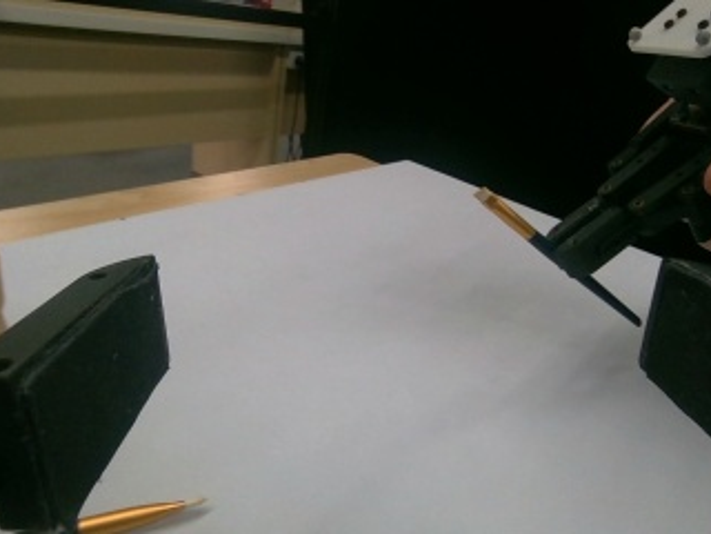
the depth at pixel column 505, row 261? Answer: 431 mm
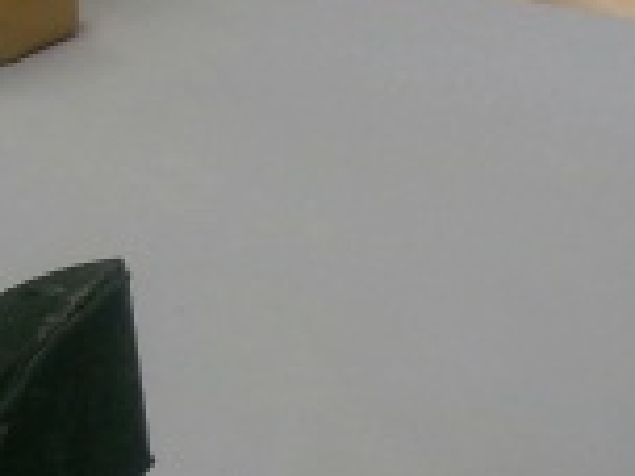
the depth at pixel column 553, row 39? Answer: 402 mm
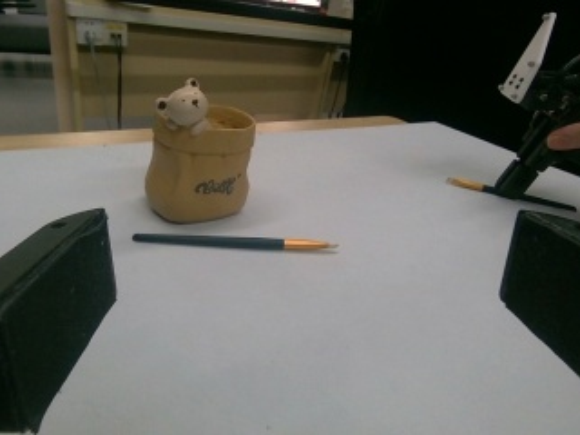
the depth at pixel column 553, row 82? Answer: 404 mm
